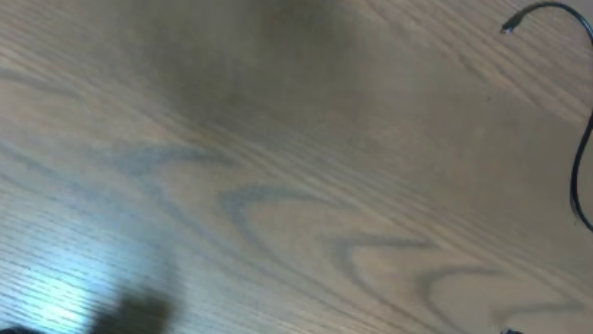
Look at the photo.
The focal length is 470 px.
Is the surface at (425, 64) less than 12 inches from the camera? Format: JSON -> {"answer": false}
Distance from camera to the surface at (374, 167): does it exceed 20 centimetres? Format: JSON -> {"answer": true}
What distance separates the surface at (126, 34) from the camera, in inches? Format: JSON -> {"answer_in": 15.8}
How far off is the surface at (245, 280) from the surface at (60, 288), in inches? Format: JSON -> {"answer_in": 6.1}
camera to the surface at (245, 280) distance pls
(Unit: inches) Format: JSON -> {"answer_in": 16.3}
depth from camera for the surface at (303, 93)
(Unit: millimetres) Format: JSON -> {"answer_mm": 445}
